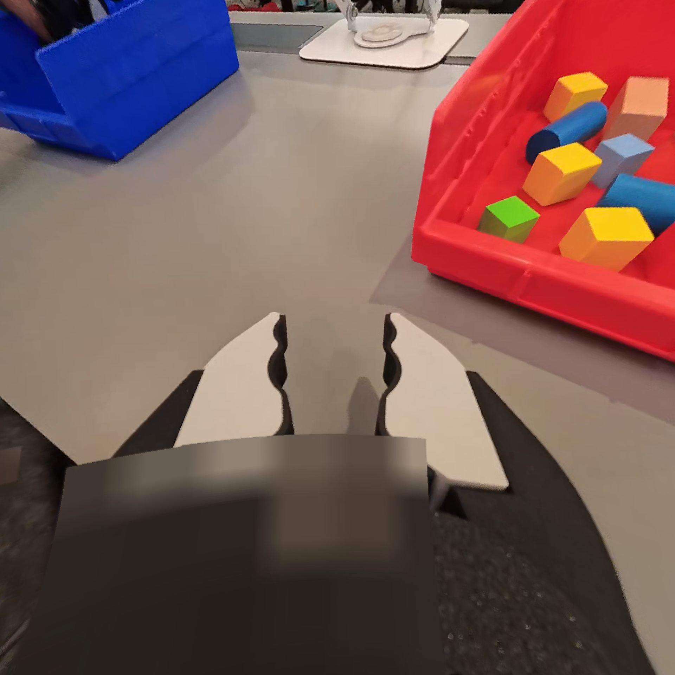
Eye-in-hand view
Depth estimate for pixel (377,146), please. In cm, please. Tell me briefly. The camera is separated from pixel (377,146) by 30.5 cm.
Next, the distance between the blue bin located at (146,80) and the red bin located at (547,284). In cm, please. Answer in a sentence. Measured point to point, the blue bin located at (146,80) and the red bin located at (547,284) are 48.6 cm apart.
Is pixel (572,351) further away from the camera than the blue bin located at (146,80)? No.
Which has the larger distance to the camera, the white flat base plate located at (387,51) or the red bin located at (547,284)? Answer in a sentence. Out of the white flat base plate located at (387,51) and the red bin located at (547,284), the one further from the camera is the white flat base plate.
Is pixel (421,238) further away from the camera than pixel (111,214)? No.
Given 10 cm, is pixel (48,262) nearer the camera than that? No.
